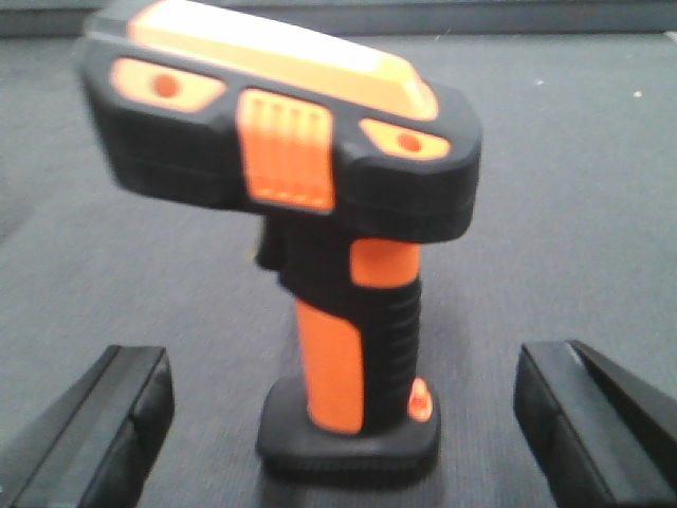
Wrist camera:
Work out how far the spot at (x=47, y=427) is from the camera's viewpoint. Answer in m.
The camera is 0.080m from the spot at (x=47, y=427).
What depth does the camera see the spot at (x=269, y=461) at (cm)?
The depth is 22.6cm.
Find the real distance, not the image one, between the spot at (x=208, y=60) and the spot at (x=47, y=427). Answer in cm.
Just about 9.6cm.
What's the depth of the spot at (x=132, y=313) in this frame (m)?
Roughly 0.316m.
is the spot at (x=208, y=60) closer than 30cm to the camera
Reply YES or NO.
YES
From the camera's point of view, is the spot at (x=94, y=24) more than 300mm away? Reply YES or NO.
NO
